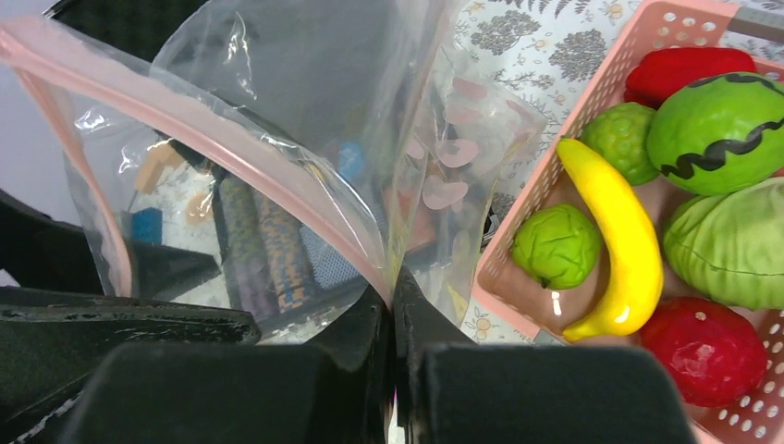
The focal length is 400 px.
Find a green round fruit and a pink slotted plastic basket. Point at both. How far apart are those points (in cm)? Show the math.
Green round fruit: pixel (714, 145), depth ≈ 24.7 cm
Pink slotted plastic basket: pixel (670, 23), depth ≈ 33.3 cm
Gap across the image ≈ 12.5 cm
Depth gap = 33.3 - 24.7 = 8.6 cm
Straight-line distance = sqrt(gap across the image^2 + depth gap^2) = sqrt(12.5^2 + 8.6^2) = 15.2 cm
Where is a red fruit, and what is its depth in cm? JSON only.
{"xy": [698, 337], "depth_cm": 26.6}
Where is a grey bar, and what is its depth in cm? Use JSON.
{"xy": [758, 23], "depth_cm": 29.5}
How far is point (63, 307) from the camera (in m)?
0.114
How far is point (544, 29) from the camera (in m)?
0.439
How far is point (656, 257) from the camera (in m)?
0.278
